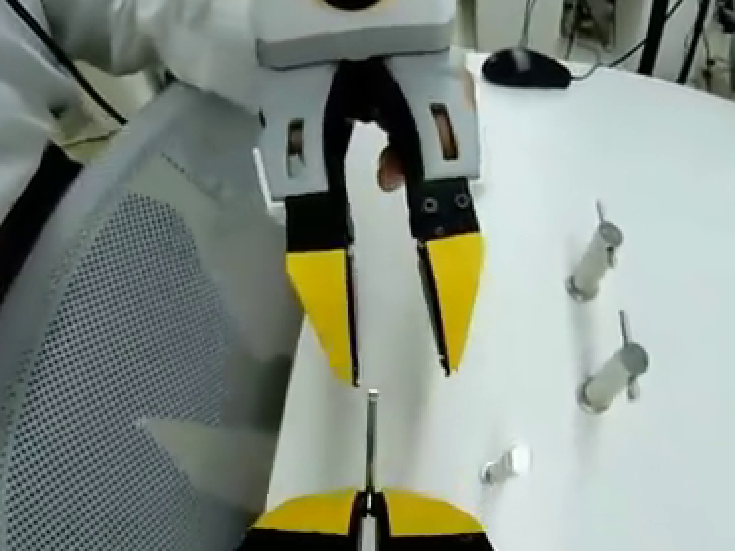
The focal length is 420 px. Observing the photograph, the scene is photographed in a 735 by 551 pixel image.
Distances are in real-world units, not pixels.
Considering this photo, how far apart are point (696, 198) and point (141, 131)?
1.572 feet

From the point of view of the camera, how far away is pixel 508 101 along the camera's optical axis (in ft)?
1.378

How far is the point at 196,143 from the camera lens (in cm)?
26.5

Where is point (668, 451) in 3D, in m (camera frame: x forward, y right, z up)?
(0.204, 0.200, -0.110)

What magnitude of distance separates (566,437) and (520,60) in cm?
41.1

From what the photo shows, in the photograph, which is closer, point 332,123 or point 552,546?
point 332,123

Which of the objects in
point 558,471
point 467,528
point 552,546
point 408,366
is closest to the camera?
point 467,528

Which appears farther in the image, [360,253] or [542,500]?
[360,253]

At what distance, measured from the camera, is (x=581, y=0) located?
170.7 centimetres

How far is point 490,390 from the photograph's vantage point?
0.249 meters

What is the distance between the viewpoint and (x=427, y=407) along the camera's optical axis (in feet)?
0.814

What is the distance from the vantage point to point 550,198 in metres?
0.333

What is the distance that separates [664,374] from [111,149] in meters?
0.394

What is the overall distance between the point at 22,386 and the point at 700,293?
1.533 ft

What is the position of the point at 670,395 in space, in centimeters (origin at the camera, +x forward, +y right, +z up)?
(22.4, 21.1, -7.8)

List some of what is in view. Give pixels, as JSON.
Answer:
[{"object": "thin cotter pin", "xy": [370, 425]}, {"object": "grey mesh chair", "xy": [123, 425]}]

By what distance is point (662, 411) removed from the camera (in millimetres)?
219

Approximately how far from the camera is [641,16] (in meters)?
1.363
